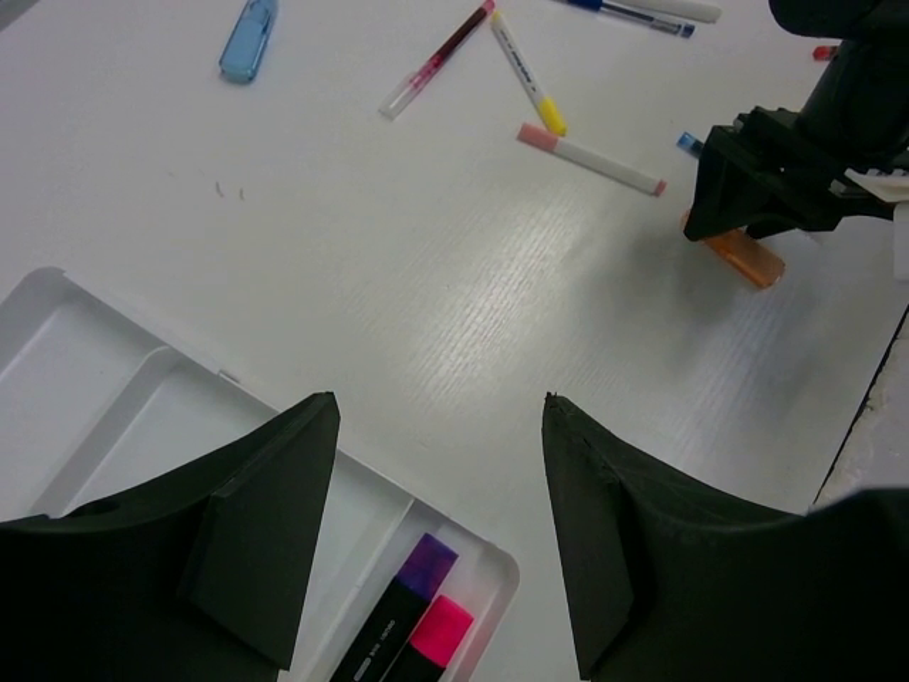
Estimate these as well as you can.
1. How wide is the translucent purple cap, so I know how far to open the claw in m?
0.024 meters
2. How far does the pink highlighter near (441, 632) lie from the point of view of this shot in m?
0.331 meters
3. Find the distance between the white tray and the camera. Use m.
0.334 meters
